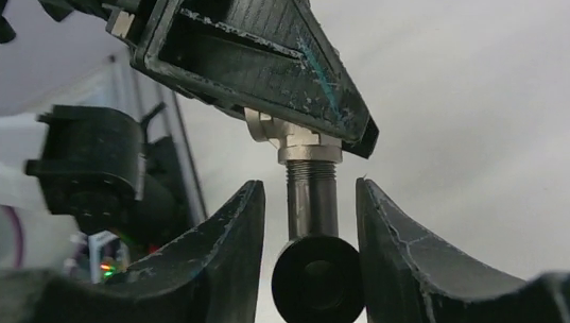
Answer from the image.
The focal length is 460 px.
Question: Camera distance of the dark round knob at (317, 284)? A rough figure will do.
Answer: ~16 cm

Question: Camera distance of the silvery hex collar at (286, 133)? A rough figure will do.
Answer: ~18 cm

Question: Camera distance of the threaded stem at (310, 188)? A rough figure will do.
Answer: ~17 cm

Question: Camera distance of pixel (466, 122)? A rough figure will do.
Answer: ~39 cm

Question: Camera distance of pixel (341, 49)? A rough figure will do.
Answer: ~50 cm

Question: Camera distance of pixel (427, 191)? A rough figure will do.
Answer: ~38 cm

